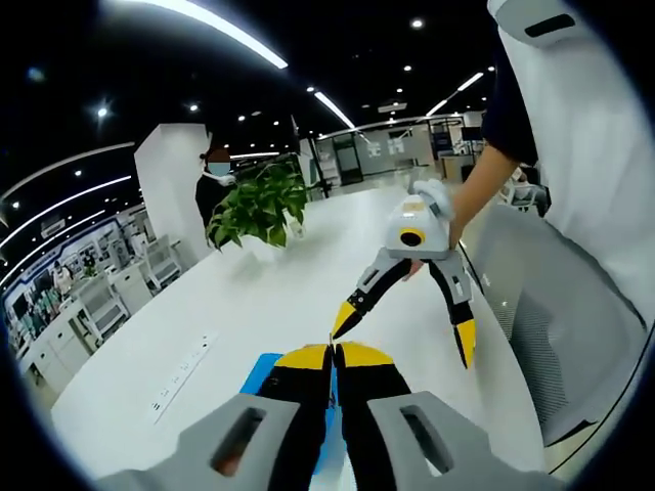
the potted plant @ (257, 205) camera depth (inches)	26.0
depth reading for pixel (188, 234) (inches)	100.6
pixel (361, 360) distance from lens (inches)	3.4
pixel (505, 220)/pixel (267, 184) farther from lens	pixel (267, 184)
pixel (308, 170) depth value (inches)	77.7
viewer distance to pixel (421, 191) (inches)	8.8
